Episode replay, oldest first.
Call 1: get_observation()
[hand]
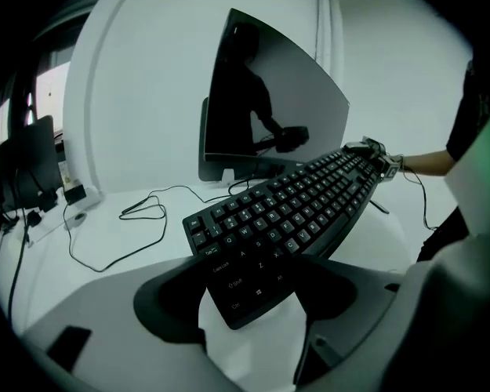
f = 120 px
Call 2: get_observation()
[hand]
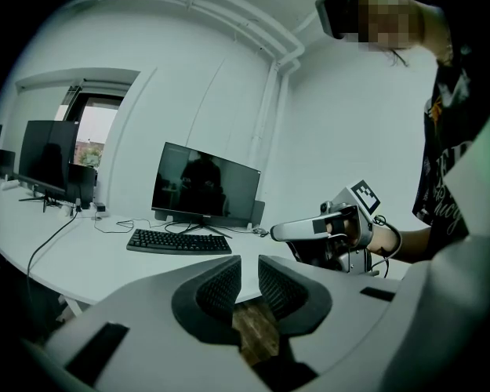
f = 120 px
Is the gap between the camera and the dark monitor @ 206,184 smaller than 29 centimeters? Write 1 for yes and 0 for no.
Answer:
0
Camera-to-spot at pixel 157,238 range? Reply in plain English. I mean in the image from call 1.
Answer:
Depth: 16.7 centimeters.
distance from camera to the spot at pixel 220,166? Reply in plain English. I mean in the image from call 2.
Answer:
The camera is 69.1 centimeters from the spot at pixel 220,166.
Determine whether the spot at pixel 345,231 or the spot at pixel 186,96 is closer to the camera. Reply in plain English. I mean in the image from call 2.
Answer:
The spot at pixel 345,231 is nearer.
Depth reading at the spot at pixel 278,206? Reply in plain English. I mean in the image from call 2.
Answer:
Maybe 109.8 centimeters.
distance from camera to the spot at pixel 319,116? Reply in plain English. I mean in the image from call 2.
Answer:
I'd say 90.6 centimeters.
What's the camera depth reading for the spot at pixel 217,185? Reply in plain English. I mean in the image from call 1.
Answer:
Approximately 37.4 centimeters.
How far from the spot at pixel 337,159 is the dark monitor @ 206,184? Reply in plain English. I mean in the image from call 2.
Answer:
My estimate is 97.6 centimeters.
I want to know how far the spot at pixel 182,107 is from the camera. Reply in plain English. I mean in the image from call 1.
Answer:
Maybe 26.4 centimeters.
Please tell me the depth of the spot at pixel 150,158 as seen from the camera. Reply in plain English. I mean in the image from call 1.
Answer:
Approximately 29.1 centimeters.
